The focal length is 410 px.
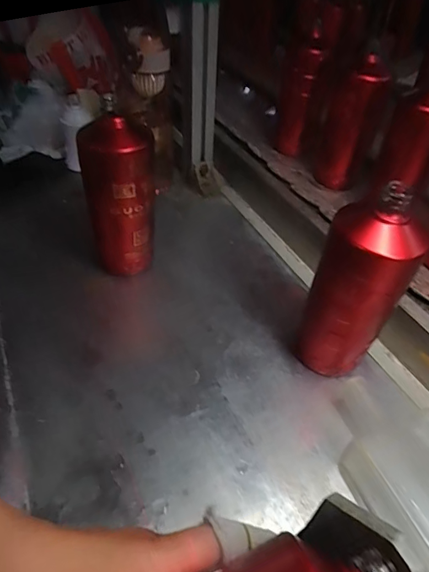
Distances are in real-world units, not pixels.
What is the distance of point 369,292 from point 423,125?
0.328 m

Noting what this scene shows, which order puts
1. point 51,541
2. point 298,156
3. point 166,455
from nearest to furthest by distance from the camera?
point 51,541 → point 166,455 → point 298,156

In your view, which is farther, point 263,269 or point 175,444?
point 263,269

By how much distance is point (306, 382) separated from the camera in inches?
17.72

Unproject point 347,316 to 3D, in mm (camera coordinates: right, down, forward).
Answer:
(126, 28, 387)

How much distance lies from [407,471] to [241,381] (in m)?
0.174

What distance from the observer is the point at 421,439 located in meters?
0.355

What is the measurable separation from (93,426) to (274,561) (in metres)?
0.225

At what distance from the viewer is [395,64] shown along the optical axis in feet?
4.593

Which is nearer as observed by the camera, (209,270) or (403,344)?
(403,344)

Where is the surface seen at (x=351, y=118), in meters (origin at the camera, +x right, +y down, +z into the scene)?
(0.224, -0.273, 0.666)

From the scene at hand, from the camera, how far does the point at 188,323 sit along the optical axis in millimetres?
500

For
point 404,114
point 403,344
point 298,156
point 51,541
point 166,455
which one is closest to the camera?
point 51,541

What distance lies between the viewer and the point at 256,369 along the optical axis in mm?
456

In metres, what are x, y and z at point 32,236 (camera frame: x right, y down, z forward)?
(-0.257, -0.070, 0.576)

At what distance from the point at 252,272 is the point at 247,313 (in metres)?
0.078

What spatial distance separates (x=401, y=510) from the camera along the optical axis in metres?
0.315

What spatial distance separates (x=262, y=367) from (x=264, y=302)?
10.4cm

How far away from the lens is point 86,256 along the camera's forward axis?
55.4 cm

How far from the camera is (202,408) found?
413 mm

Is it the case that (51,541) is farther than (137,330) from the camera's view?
No

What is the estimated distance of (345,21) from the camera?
109.2 centimetres

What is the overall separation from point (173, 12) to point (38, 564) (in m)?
0.752
